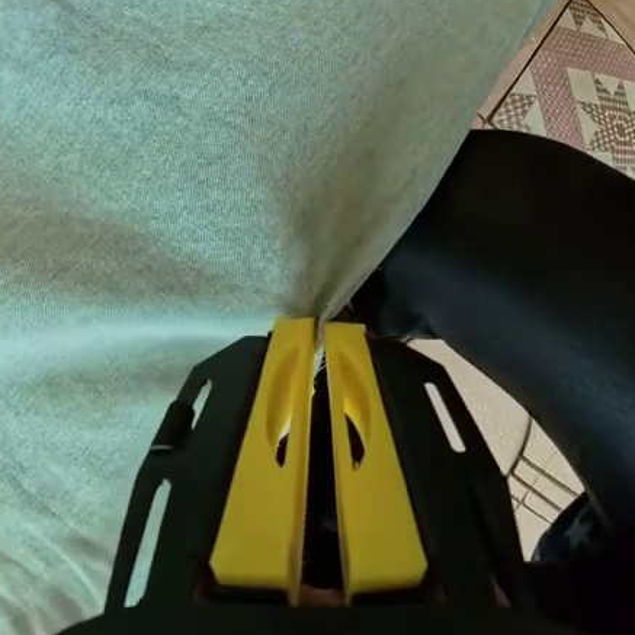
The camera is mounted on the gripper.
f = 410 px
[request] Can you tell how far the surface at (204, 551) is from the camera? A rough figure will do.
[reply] The camera is separated from the surface at (204, 551) by 6 cm.
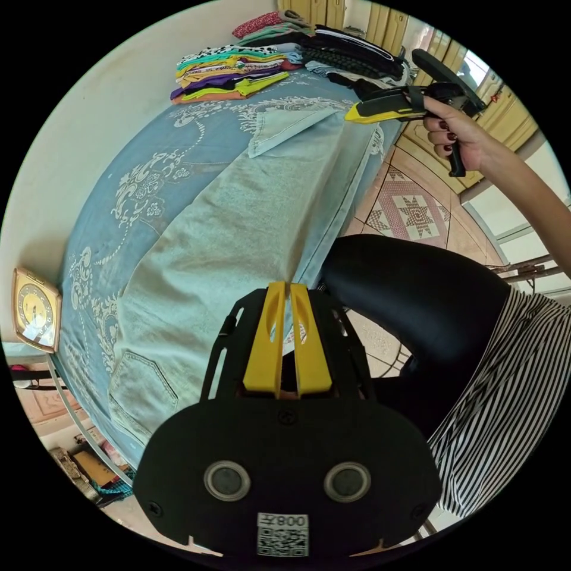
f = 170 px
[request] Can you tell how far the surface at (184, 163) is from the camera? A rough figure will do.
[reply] The camera is separated from the surface at (184, 163) by 32 cm.
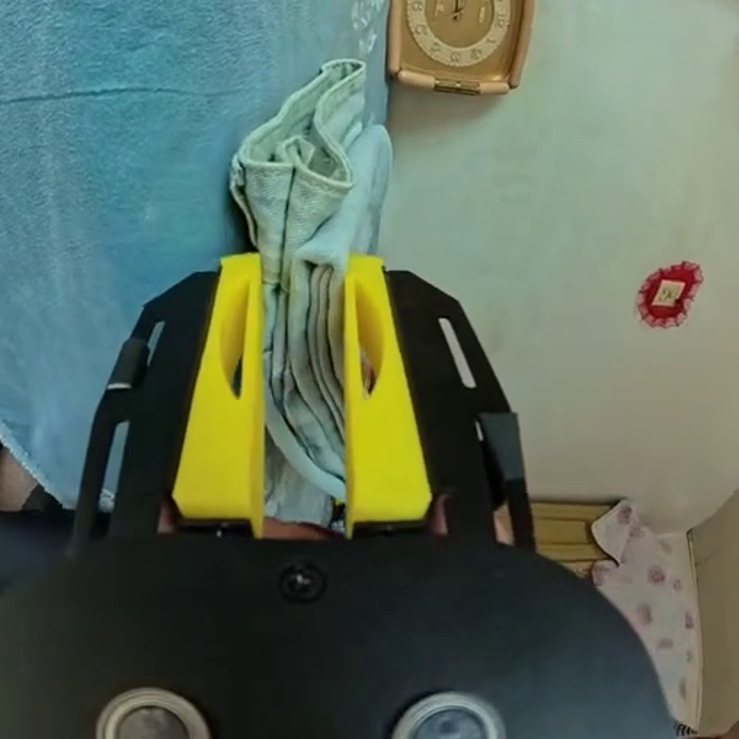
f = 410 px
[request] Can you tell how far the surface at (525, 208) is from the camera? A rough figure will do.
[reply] The camera is separated from the surface at (525, 208) by 118 cm.
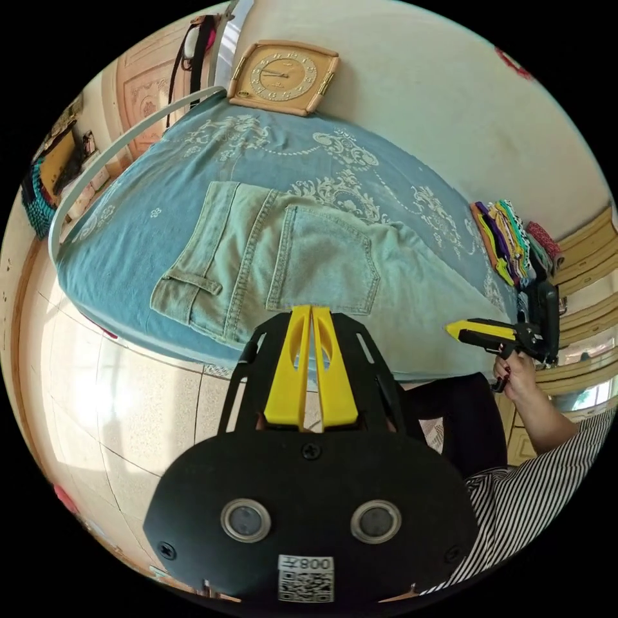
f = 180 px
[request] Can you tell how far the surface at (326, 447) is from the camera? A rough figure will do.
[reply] The camera is separated from the surface at (326, 447) by 5 cm.
